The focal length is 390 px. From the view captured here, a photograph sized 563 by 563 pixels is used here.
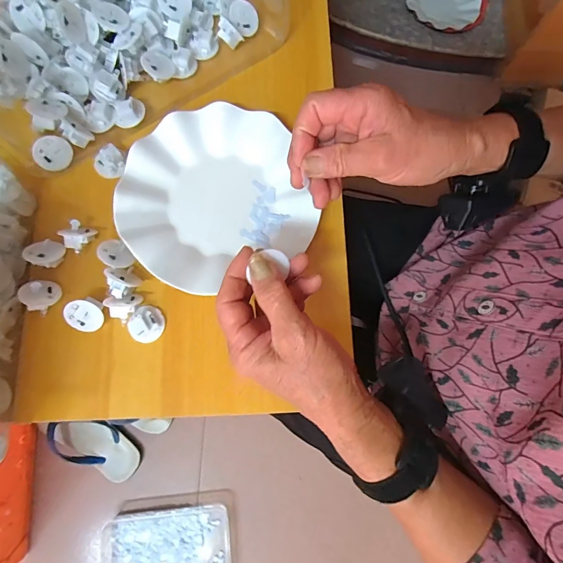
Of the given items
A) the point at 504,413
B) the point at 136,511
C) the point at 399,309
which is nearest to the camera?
the point at 504,413

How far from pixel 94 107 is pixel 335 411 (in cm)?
35.6

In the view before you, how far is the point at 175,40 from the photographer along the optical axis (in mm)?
393

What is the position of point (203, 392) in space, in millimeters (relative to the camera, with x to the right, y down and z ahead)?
(-68, 97, 337)

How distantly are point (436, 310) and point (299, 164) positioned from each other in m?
0.178

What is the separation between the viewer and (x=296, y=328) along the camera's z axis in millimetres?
254

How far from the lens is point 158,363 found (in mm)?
345

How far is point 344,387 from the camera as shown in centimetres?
25.8

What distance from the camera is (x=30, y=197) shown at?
369mm

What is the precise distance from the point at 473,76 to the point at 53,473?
136.2cm

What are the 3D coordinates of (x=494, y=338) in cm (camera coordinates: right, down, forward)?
(15.6, 4.2, 28.2)

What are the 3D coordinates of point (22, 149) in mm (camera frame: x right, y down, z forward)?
(-248, -127, 369)

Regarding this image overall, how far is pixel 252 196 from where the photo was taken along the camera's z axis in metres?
0.378

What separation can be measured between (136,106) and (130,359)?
0.245 m

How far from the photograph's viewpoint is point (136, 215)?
0.356m

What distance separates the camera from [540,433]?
21.9 centimetres

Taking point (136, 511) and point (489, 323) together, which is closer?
point (489, 323)

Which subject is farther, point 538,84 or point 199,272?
point 538,84

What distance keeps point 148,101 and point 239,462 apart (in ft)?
2.270

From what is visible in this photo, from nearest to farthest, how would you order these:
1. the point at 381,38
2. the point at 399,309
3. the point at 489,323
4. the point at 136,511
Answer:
the point at 489,323
the point at 399,309
the point at 136,511
the point at 381,38

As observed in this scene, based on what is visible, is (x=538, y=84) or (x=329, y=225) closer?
(x=329, y=225)

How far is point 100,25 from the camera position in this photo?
36.6 centimetres

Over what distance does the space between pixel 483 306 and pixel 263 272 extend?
6.84 inches
